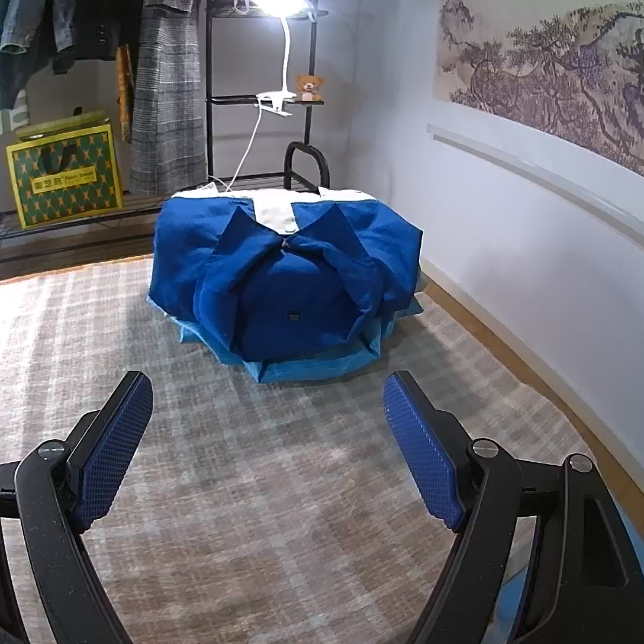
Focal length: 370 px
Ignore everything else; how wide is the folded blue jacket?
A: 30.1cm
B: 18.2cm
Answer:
A
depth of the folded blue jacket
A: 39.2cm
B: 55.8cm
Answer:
A
